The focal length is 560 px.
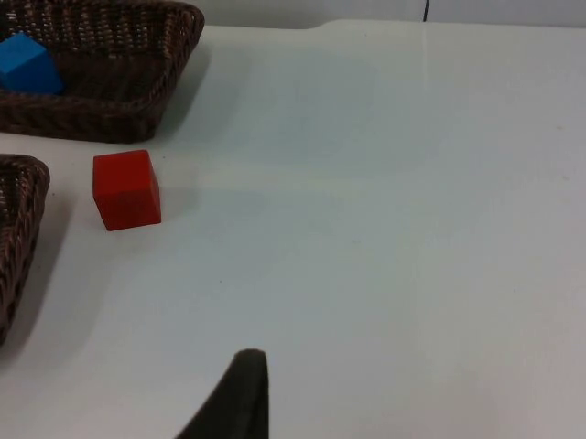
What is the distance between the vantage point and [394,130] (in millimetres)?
585

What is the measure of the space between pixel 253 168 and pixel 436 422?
292mm

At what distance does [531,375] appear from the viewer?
40.4 cm

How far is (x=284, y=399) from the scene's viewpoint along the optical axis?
1.299 ft

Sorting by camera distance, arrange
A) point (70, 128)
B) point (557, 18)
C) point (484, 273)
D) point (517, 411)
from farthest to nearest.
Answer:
point (557, 18) > point (70, 128) > point (484, 273) > point (517, 411)

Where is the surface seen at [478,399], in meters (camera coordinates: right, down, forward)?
(0.130, 0.115, 0.393)

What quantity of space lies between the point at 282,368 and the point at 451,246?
0.184 m

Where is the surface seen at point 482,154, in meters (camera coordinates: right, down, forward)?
(0.190, -0.081, 0.558)

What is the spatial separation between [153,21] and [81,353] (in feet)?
1.292

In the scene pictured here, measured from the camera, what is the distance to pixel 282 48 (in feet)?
2.268

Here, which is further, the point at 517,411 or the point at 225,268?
the point at 225,268

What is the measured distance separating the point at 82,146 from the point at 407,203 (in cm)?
33.5

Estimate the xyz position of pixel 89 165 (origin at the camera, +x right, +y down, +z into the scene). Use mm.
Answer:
(-203, -71, 562)

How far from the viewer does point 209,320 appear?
1.442 feet

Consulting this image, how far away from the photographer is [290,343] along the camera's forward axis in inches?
16.71

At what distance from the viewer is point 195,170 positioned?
0.553m

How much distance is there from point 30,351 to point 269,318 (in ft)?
0.597

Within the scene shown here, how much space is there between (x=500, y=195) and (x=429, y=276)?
12.1cm

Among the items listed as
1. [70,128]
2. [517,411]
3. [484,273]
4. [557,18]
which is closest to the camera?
[517,411]

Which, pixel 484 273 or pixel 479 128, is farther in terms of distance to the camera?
pixel 479 128

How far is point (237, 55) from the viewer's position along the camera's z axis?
2.247 ft

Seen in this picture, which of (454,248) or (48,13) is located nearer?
(454,248)

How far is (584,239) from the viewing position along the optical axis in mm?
484
